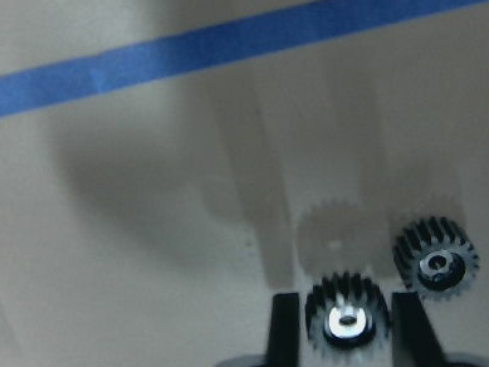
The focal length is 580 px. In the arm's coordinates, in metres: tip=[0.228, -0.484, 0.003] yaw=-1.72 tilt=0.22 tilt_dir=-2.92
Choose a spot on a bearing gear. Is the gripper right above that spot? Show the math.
Bearing gear: at (343, 321)
Spot straight below the gripper: (345, 329)
Offset right in the image ~ 0.000 m
Offset up in the image ~ 0.003 m
Image right, in the arm's axes = (cos(yaw), sin(yaw)) = (cos(-1.72), sin(-1.72)) = (-0.149, -0.989)
Image up, in the arm's axes = (-sin(yaw), cos(yaw)) = (0.989, -0.149)
Move = offset right * image right + offset up * image up = 0.000 * (-0.149, -0.989) + 0.003 * (0.989, -0.149) = (0.003, 0.000) m
Goal = tip + move = (0.228, -0.484) + (0.003, 0.000) = (0.231, -0.484) m
Length of the move = sqrt(0.003**2 + 0.000**2) = 0.003 m
Lined up (within 0.02 m)? 0.003 < 0.02, so yes
